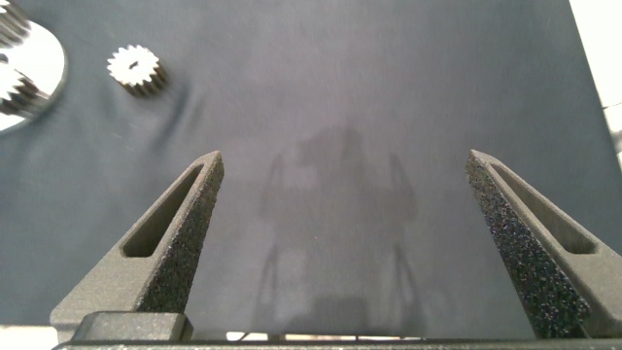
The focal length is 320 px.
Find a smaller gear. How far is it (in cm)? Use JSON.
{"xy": [137, 71], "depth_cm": 28.7}
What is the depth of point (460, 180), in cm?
27.5
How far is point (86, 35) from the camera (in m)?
0.334
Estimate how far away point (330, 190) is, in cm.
27.3
